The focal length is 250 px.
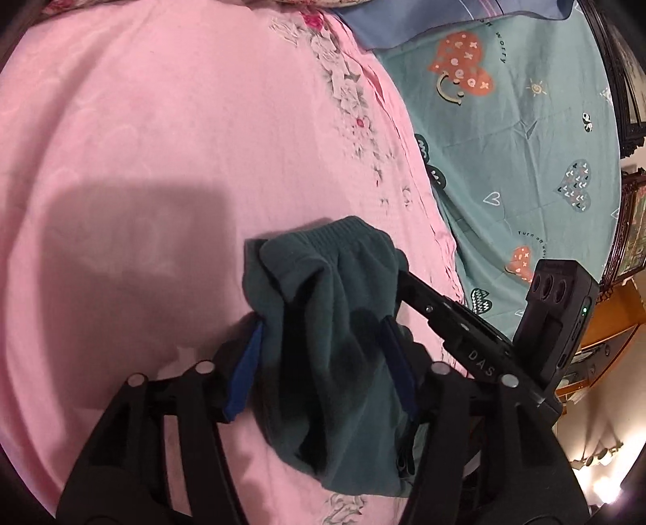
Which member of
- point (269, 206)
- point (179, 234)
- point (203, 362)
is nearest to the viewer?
point (203, 362)

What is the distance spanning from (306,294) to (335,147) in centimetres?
16.6

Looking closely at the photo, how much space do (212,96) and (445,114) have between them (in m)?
0.516

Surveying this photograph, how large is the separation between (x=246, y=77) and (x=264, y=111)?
33 millimetres

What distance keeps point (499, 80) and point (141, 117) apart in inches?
23.68

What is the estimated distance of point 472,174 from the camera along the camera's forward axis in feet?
1.638

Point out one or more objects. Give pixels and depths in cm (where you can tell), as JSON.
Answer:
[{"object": "blue pillow", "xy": [444, 20]}, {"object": "pink bedsheet", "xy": [161, 141], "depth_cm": 9.1}, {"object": "teal sheet", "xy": [525, 141]}]

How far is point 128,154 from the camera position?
7.7 cm

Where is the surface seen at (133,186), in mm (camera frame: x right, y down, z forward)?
(-80, -30, 79)

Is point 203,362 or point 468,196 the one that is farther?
point 468,196

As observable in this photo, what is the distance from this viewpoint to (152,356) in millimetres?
77

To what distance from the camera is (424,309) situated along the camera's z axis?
6.43 inches

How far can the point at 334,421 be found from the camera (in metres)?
0.109

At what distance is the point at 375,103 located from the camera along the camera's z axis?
0.376m

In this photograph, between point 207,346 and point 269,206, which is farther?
point 269,206

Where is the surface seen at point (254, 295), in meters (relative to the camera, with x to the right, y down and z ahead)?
(-0.035, 0.019, 0.122)

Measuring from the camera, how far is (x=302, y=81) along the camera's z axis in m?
0.204

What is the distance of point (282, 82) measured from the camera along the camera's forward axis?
0.176m
